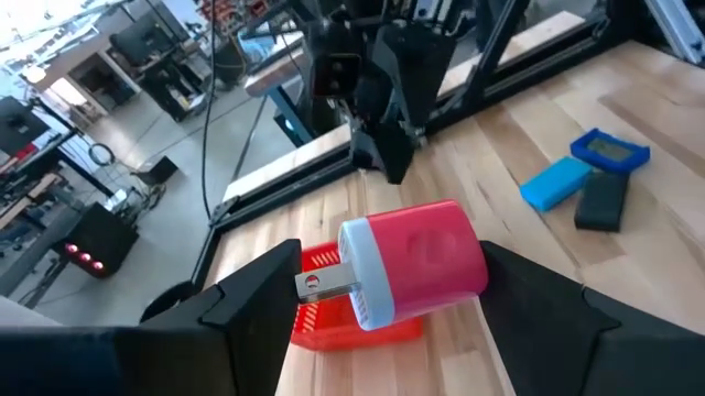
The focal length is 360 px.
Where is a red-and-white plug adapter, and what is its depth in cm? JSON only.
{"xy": [410, 270], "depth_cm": 9.0}
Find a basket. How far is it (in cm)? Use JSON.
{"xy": [328, 317], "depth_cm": 40.3}
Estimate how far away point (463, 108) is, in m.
0.542
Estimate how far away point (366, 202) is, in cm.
52.8
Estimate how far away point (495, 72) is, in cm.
55.1
